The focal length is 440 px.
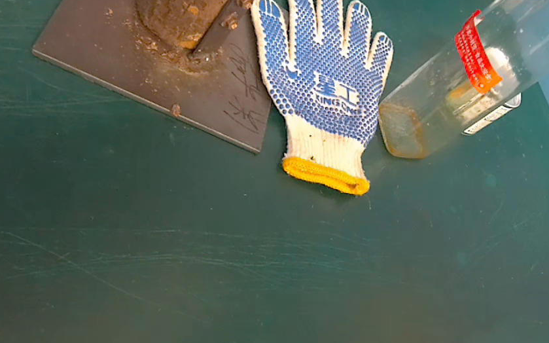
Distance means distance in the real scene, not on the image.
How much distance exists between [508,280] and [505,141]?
0.554 ft

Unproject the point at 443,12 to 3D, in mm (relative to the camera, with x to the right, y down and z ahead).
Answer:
(215, -187, 519)

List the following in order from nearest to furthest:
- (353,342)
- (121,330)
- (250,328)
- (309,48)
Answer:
(121,330) < (250,328) < (353,342) < (309,48)

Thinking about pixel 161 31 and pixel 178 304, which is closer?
pixel 178 304

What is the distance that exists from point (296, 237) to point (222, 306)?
6.6 cm

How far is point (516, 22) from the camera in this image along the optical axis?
0.27 meters

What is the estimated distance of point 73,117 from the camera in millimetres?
277

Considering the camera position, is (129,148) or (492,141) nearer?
(129,148)

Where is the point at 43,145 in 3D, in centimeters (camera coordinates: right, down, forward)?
(-11.6, -1.3, 26.5)

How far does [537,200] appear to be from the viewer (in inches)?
18.52

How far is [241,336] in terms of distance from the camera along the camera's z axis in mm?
270

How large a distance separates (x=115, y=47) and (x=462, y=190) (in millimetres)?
318

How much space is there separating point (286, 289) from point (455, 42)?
208 millimetres

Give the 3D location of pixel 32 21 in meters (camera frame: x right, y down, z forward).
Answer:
(-0.133, -0.082, 0.288)

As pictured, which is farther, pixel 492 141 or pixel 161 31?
pixel 492 141

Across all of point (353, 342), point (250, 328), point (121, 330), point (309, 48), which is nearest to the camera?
point (121, 330)

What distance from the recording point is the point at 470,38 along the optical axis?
296 mm

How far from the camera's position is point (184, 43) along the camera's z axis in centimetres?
31.3

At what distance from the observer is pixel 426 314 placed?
33.4 centimetres

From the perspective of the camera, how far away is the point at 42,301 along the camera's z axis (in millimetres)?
239

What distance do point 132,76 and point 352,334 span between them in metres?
0.21

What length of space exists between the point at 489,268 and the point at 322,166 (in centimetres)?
20.0

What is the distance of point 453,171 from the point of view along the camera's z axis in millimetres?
415
